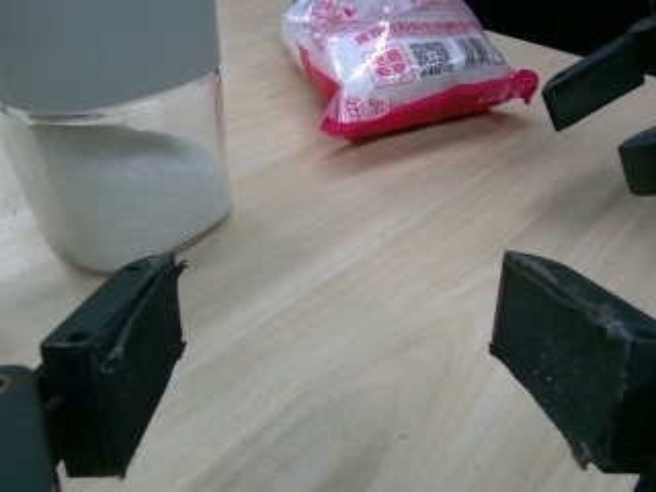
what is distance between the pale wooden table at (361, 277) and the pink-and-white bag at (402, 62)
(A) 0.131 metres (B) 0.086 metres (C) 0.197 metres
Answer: A
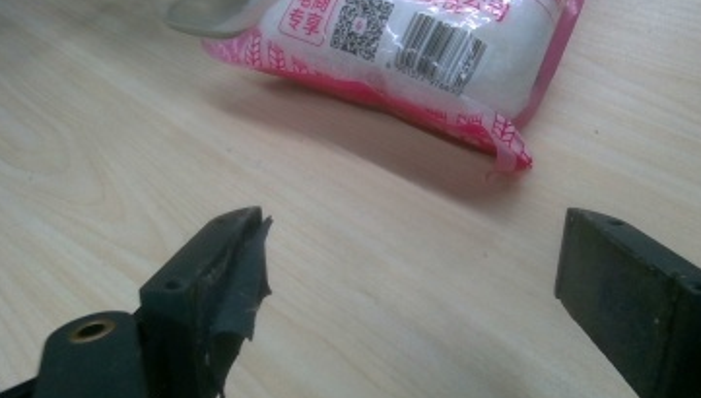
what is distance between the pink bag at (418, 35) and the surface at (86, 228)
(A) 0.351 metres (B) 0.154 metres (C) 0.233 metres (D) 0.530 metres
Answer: B
